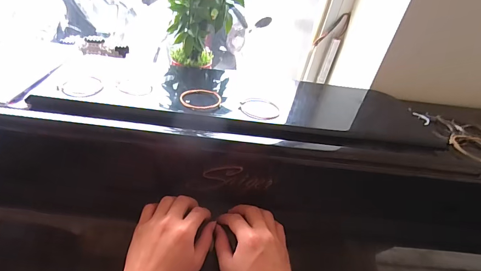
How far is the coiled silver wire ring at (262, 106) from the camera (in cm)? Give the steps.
Edges: (239, 105), (279, 113)
True size ≈ 6.3 cm
Apparent size = sqrt((279 - 239)^2 + (113 - 105)^2) = 41 px
Focal length ≈ 320 px
Distance = focal length * true size / apparent size = 320 * 6.3 / 41 = 49.2 cm
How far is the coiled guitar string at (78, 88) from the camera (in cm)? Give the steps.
Edges: (59, 86), (103, 86)
True size ≈ 6.5 cm
Apparent size = 103 - 59 = 44 px
Distance = focal length * true size / apparent size = 320 * 6.5 / 44 = 47.3 cm
